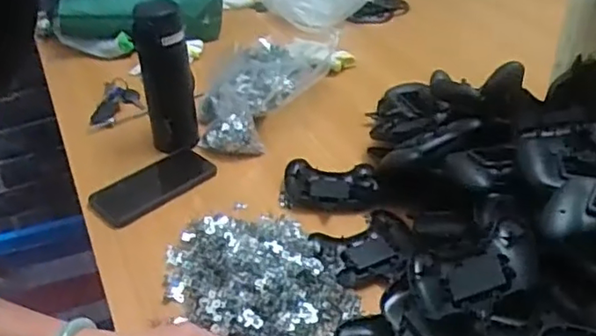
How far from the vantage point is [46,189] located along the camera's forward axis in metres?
2.03

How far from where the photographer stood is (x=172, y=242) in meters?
0.80

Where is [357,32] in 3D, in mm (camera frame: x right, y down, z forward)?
(121, -276, 1266)

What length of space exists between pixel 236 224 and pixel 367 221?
0.559 ft

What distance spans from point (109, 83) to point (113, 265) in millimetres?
478

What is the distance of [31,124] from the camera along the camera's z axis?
1.86 m

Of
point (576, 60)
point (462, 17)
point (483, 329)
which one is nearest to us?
point (483, 329)

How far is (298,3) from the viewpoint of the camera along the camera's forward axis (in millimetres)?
1328

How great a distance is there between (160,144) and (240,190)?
0.540ft

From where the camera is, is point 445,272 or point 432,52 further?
point 432,52

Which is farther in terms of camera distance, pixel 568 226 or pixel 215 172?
pixel 215 172

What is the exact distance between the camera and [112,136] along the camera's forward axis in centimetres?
101.5

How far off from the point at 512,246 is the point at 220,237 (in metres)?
0.33

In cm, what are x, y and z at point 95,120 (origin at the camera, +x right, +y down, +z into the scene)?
(-35.5, -8.2, 109.0)

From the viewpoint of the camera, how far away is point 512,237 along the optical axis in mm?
612

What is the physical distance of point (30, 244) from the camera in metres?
1.48

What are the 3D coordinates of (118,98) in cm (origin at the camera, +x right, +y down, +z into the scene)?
(-32.4, -12.6, 112.2)

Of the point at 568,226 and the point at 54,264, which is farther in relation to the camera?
the point at 54,264

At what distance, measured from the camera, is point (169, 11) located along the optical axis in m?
0.84

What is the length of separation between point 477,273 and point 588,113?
28.1cm

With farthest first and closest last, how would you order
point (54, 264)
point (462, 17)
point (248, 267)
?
1. point (54, 264)
2. point (462, 17)
3. point (248, 267)

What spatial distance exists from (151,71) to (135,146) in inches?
6.13

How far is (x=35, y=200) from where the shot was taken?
202.4 cm
